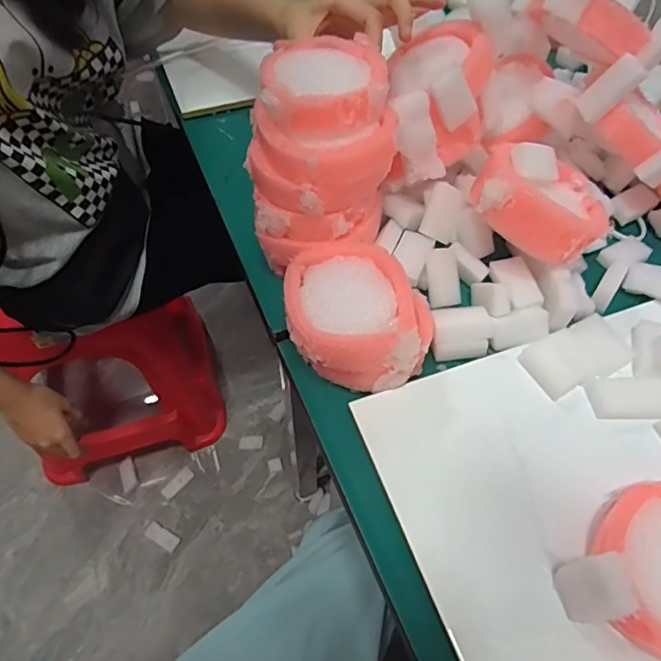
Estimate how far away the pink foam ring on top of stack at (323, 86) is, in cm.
37.4
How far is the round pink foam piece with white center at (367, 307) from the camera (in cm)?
39.2
